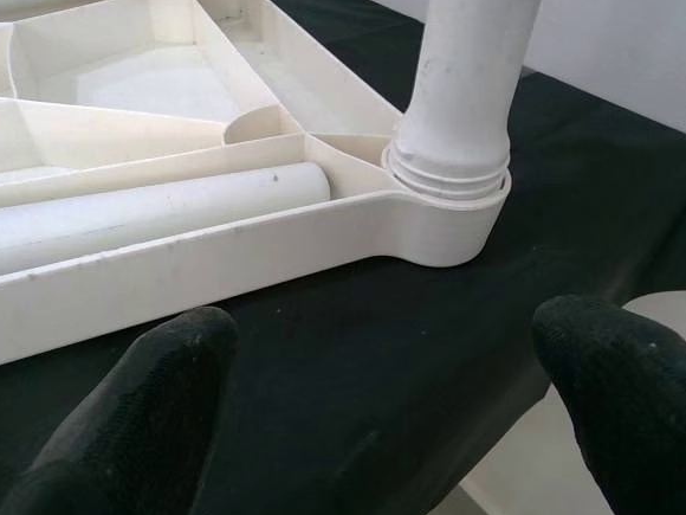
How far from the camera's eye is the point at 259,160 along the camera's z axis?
204 mm

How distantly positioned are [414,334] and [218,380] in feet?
0.400

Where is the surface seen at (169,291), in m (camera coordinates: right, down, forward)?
(-0.062, 0.012, 0.171)

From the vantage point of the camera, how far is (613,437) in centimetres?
7.2

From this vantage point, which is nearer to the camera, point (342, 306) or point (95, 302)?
point (95, 302)

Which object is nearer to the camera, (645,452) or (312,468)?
(645,452)

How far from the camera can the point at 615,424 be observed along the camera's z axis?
0.072 meters

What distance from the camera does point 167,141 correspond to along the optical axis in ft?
0.736

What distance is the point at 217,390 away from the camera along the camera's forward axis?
0.084 meters

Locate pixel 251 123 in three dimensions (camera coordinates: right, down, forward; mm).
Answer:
(-43, -63, 226)

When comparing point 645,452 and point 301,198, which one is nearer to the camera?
point 645,452

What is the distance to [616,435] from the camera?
0.071m

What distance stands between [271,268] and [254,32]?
0.905ft

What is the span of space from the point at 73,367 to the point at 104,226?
5.1 cm

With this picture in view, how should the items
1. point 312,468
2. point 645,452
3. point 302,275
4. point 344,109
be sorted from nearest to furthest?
point 645,452 → point 312,468 → point 302,275 → point 344,109

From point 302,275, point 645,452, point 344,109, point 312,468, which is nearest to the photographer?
point 645,452

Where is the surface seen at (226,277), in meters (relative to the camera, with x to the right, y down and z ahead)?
(-0.043, 0.008, 0.178)

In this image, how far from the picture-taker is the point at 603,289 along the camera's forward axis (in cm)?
23.4

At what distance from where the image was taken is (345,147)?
0.217 meters

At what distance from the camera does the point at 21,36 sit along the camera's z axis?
0.276 metres

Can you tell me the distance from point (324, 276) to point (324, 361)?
4.3cm

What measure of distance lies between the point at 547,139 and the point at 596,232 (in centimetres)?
9.7

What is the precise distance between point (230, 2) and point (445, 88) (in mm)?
275
